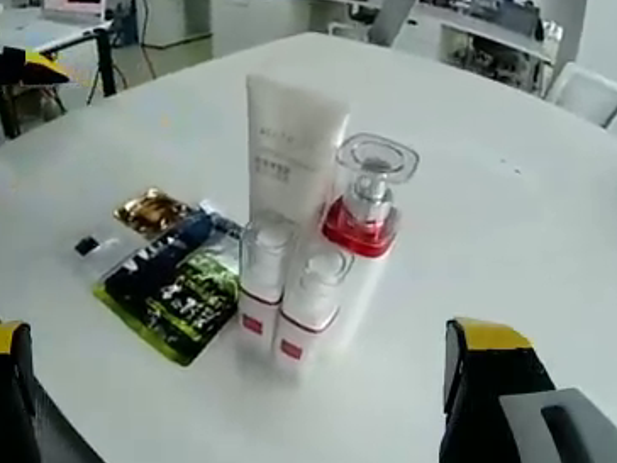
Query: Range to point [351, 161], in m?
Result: approximately 0.166 m
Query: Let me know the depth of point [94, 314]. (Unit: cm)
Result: approximately 25.5 cm
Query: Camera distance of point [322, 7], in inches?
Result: approximately 99.0 in
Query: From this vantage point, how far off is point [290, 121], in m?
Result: approximately 0.173 m
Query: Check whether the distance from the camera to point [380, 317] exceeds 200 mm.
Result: yes
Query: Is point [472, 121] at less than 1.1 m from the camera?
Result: yes
